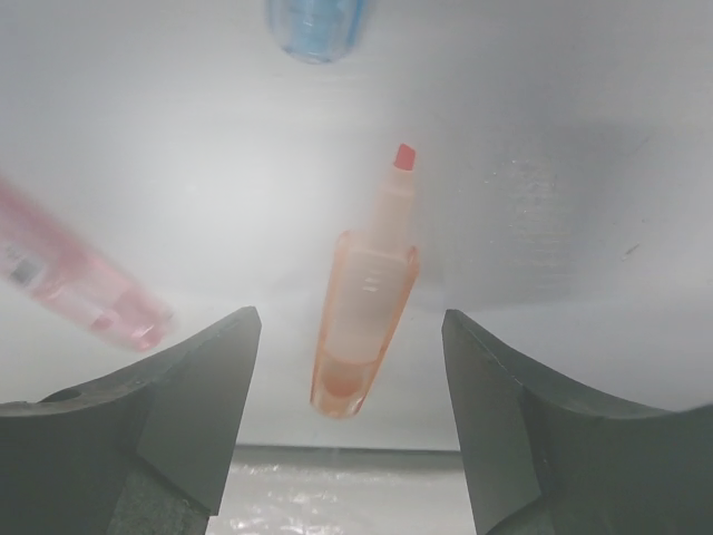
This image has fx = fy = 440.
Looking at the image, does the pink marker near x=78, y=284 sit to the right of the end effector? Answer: No
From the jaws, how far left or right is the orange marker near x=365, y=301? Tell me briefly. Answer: For the orange marker near x=365, y=301: 6 millimetres to the right.
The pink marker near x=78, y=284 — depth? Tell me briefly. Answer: Roughly 149 millimetres from the viewpoint.
